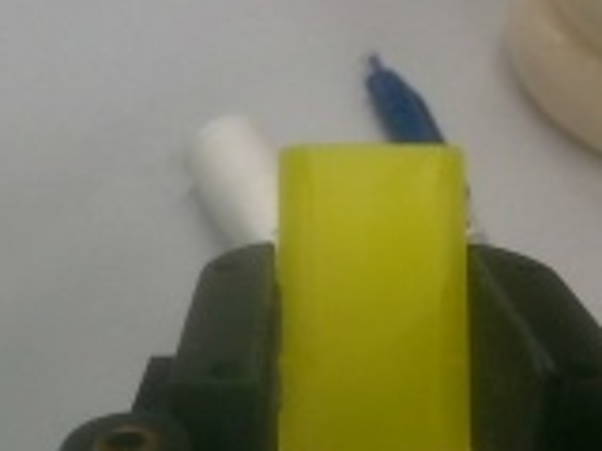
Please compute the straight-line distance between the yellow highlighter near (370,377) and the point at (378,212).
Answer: 17mm.
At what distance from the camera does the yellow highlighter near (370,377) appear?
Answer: 83mm.
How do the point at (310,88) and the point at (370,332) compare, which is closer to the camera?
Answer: The point at (370,332).
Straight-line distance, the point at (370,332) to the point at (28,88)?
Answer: 198mm.
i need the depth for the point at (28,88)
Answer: 251mm.
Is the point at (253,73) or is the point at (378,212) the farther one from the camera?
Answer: The point at (253,73).
